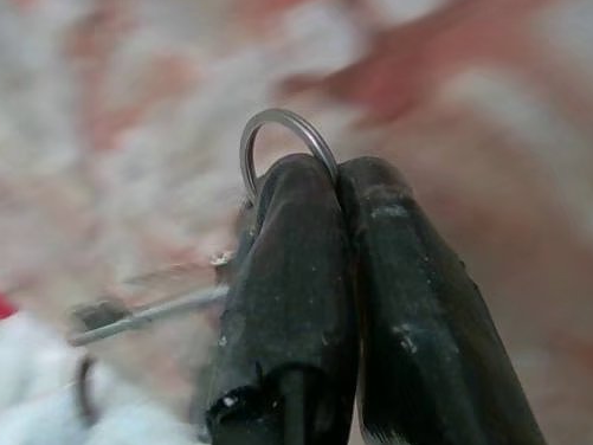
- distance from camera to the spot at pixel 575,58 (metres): 0.109
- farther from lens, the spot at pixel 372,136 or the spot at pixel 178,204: spot at pixel 178,204
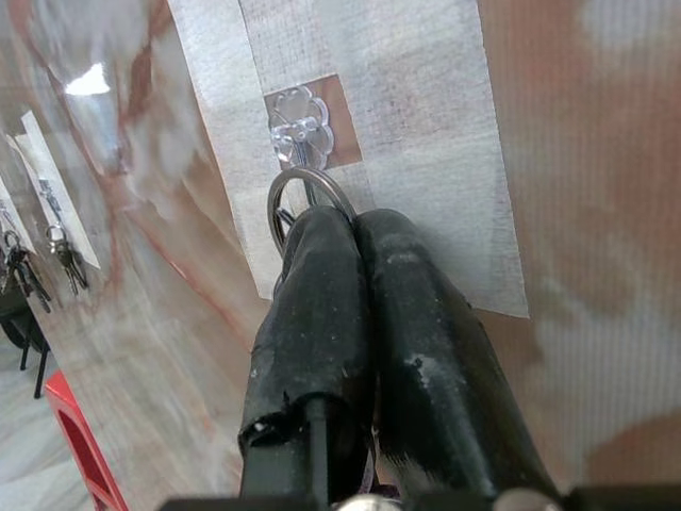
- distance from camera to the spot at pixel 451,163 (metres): 0.090
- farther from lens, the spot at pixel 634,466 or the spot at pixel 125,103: spot at pixel 125,103
